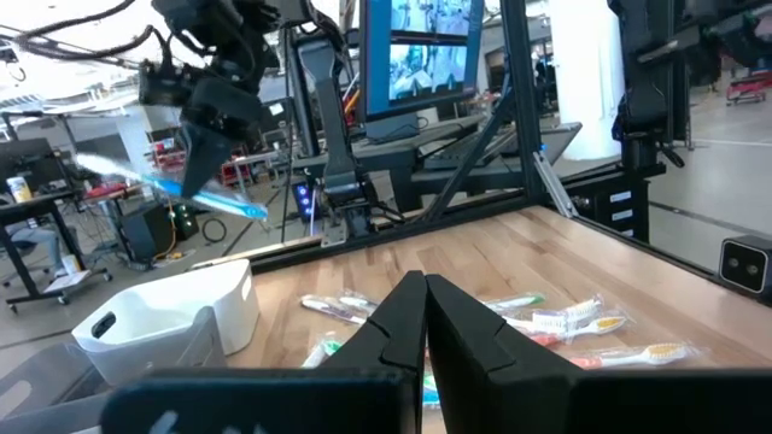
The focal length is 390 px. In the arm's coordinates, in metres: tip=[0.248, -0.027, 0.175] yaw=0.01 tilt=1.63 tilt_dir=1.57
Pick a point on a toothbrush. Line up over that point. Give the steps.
Toothbrush: pixel (218, 200)
Where the gripper would land: below the image
Offset right in the image ≈ -0.201 m
Offset up in the image ≈ 0.305 m
Image right, in the arm's axes = (cos(yaw), sin(yaw)) = (cos(0.01), sin(0.01)) = (1.000, 0.010)
Image up, in the arm's axes = (-sin(yaw), cos(yaw)) = (-0.010, 1.000)
Move = offset right × image right + offset up × image up = -0.201 × (1.000, 0.010) + 0.305 × (-0.010, 1.000) = (-0.204, 0.303) m
Target = tip + move = (0.248, -0.027) + (-0.204, 0.303) = (0.044, 0.276) m
Length of the move = √((-0.204)² + 0.303²) = 0.365 m
Lined up before the move (within 0.02 m)? 0.365 ≥ 0.02, so no
